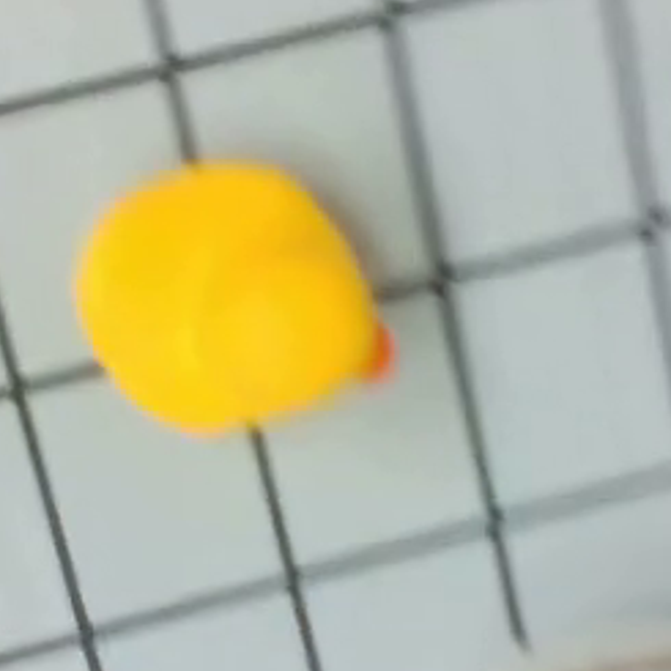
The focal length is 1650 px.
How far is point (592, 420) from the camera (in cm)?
33.0
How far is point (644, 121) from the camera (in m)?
0.32
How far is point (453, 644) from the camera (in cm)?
33.3
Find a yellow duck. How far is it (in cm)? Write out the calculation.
Position in the image: (223, 297)
Edge pixels: (94, 352), (345, 243)
Span in the image = sqrt((345 - 94)^2 + (352 - 243)^2) = 274 px
Actual span: about 4.9 cm
Distance = focal length * actual span / span in the image = 1650 * 4.9 / 274 = 29.5 cm
